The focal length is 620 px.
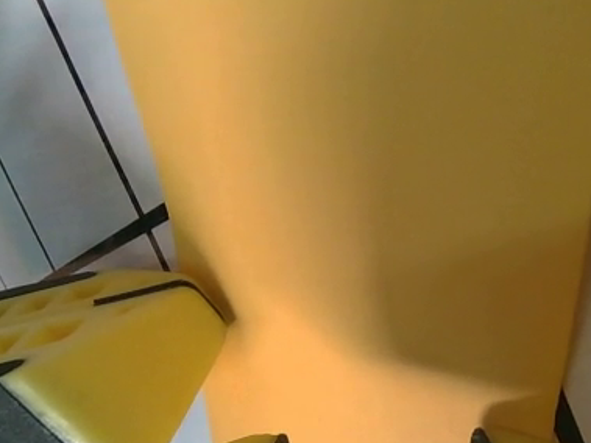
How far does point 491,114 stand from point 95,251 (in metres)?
0.152

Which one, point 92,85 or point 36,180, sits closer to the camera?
point 92,85

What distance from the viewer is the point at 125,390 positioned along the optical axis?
0.123m

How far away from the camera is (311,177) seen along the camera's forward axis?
0.098 m

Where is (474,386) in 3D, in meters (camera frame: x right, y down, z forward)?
(0.026, 0.024, 0.086)

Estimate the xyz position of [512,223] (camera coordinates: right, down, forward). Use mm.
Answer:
(26, 0, 72)

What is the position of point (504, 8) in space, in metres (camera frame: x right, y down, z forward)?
(0.022, -0.022, 0.063)

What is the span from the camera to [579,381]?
7.2 cm

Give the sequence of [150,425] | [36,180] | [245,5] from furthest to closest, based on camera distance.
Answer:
[36,180], [150,425], [245,5]

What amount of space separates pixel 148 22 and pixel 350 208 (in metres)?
0.055

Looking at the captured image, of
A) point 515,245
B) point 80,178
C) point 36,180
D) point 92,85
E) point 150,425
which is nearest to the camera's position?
point 515,245

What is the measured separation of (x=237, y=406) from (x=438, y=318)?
3.24 inches

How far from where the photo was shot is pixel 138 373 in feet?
0.409

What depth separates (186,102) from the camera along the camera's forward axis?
119mm

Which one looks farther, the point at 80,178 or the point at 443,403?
the point at 80,178

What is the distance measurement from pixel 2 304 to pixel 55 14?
2.77 inches

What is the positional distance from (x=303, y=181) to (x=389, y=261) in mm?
20

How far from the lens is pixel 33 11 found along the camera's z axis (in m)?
0.162

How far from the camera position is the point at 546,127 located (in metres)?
0.064

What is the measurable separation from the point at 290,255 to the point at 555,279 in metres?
0.052

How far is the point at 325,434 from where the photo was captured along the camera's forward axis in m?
0.125

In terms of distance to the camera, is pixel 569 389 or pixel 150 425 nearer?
pixel 569 389

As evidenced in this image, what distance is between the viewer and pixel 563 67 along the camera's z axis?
0.197ft
